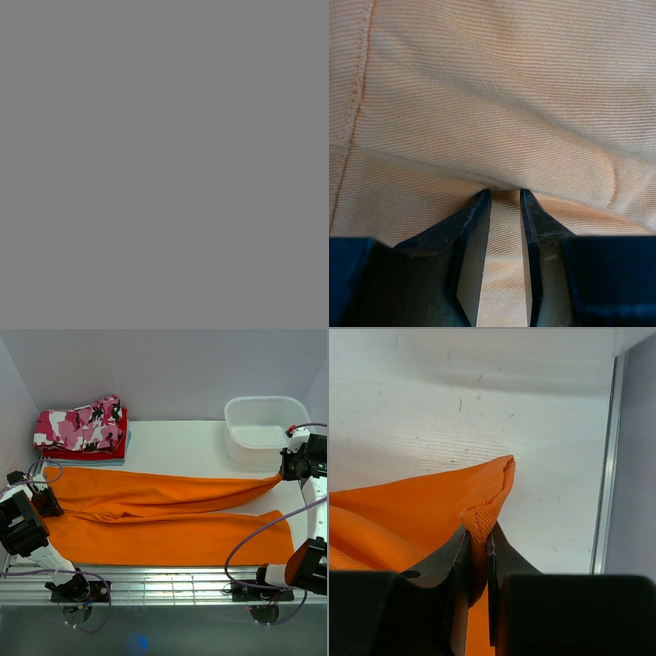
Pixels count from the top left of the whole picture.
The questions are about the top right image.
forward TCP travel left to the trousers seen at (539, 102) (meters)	0.018
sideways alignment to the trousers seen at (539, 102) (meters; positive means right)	0.017
